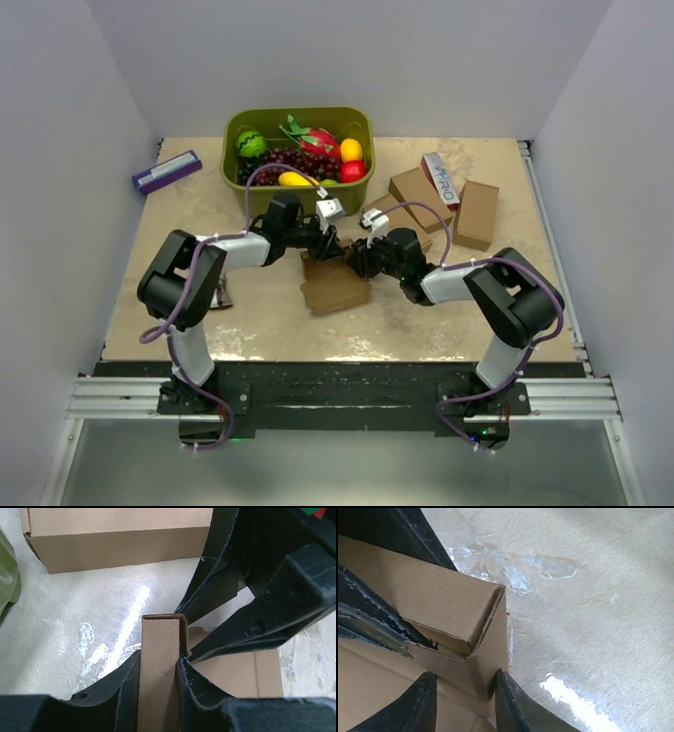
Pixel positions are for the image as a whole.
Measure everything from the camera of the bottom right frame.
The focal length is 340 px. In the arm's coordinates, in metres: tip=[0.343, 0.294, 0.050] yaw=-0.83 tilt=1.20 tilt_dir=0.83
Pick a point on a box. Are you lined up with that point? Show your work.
Box: pixel (471, 658)
Spot straight below the gripper: (465, 678)
Gap right in the image ≈ 0.011 m
Gap up in the image ≈ -0.002 m
Image right, in the arm's axes = (cos(yaw), sin(yaw)) = (cos(-0.83), sin(-0.83)) = (0.675, -0.738)
Image up, in the arm's axes = (-sin(yaw), cos(yaw)) = (0.738, 0.675)
Move = gap right * image right + gap up * image up = 0.011 * (0.675, -0.738) + (-0.002) * (0.738, 0.675) = (0.006, -0.009) m
Target = tip + move = (0.343, 0.294) + (0.006, -0.009) = (0.349, 0.285) m
Distance to move = sqrt(0.006^2 + (-0.009)^2) = 0.011 m
Lined up (within 0.02 m)? 0.011 < 0.02, so yes
